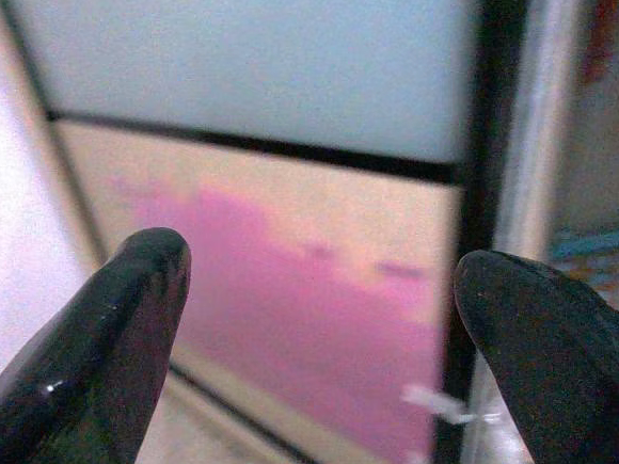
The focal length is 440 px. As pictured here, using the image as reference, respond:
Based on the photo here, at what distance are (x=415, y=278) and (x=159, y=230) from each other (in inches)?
13.45

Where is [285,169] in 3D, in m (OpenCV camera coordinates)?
(-0.025, -0.065, 0.446)

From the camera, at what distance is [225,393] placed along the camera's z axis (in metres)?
0.831

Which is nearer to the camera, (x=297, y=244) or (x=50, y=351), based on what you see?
(x=50, y=351)

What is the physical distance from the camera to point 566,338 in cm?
6.8

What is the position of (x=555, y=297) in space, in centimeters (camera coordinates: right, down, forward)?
(4.1, 1.1, 7.3)

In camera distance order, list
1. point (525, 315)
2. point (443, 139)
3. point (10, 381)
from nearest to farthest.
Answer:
point (10, 381) → point (525, 315) → point (443, 139)

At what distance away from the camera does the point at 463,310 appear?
0.331 ft

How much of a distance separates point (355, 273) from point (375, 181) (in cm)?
10.7

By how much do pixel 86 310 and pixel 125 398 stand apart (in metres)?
0.015

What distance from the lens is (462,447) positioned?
485 millimetres

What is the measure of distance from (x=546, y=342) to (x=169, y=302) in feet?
0.223

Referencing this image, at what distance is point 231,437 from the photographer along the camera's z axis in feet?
2.917

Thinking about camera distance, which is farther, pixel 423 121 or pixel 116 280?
pixel 423 121

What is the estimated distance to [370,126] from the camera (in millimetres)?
370

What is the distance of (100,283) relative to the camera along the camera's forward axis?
0.071m

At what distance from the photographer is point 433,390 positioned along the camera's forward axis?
462 millimetres

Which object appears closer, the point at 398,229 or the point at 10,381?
the point at 10,381

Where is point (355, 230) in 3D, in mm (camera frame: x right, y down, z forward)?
(45, -1, 424)

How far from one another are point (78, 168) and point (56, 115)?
93mm

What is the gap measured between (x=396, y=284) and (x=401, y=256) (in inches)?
1.32

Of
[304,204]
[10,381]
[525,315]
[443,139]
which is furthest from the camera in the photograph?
[304,204]

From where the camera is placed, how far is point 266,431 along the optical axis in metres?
0.804
